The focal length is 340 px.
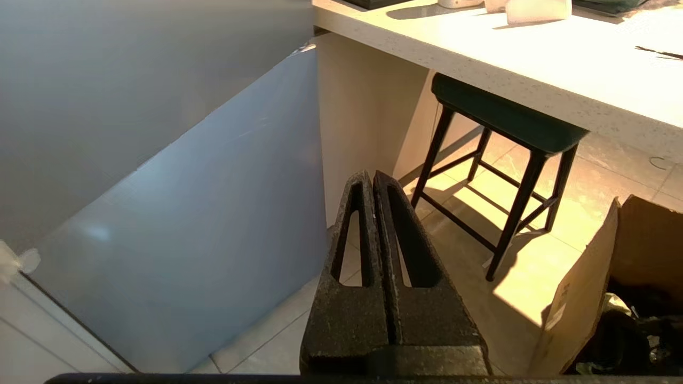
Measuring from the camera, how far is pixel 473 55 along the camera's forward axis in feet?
1.729

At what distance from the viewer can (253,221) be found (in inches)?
34.02

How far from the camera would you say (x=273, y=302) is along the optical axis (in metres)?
1.128

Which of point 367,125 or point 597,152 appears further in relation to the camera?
point 597,152

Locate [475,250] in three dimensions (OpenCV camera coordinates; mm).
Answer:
(536, 229, 1374)

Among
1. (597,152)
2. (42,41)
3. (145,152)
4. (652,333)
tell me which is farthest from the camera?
(597,152)

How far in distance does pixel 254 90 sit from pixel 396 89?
2.143ft

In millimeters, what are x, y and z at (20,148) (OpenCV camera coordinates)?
(-444, -62, 461)

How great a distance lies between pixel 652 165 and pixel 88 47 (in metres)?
2.276

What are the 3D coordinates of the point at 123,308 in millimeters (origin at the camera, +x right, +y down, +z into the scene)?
(-462, 241, 708)

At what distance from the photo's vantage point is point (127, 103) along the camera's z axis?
20.84 inches

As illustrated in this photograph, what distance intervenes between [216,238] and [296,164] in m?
0.268

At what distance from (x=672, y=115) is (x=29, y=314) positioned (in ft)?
3.593

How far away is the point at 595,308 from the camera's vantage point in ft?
2.490

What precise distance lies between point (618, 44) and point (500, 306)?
932mm

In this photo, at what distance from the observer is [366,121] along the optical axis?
1.156 meters

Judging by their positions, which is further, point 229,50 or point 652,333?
point 652,333

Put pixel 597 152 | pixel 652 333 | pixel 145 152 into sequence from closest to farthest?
pixel 145 152 → pixel 652 333 → pixel 597 152

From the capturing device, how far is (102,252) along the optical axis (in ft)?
2.020

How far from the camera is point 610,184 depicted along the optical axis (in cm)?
161.4

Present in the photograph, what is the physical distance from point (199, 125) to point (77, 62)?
0.208m

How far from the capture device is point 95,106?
0.500m

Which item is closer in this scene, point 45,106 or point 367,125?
point 45,106
